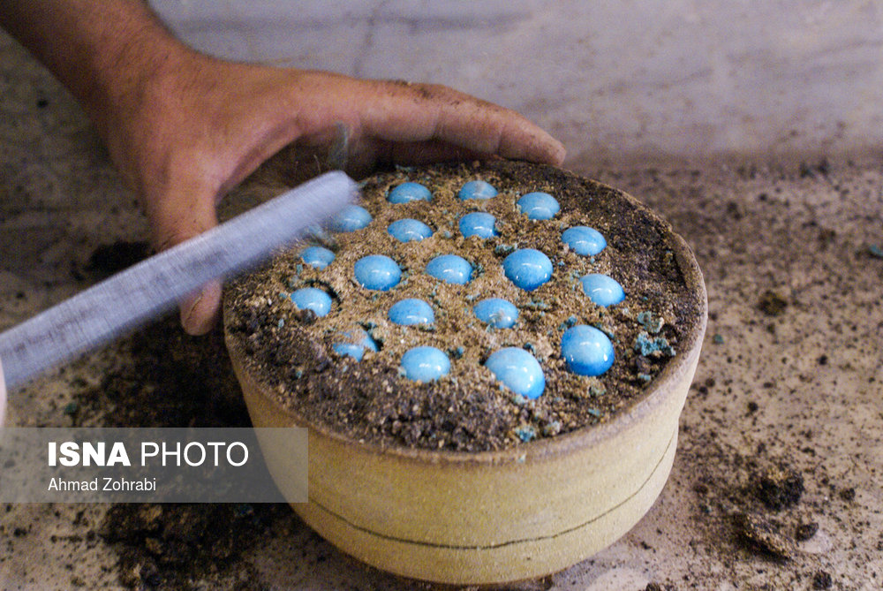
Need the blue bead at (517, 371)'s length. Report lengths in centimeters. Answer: 2.3 centimeters.
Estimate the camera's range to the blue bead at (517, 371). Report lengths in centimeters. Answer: 41.8 centimeters.
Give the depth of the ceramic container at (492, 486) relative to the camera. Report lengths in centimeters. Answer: 40.0 centimeters.
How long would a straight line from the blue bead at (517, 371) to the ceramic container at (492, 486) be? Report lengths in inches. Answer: 1.7 inches.
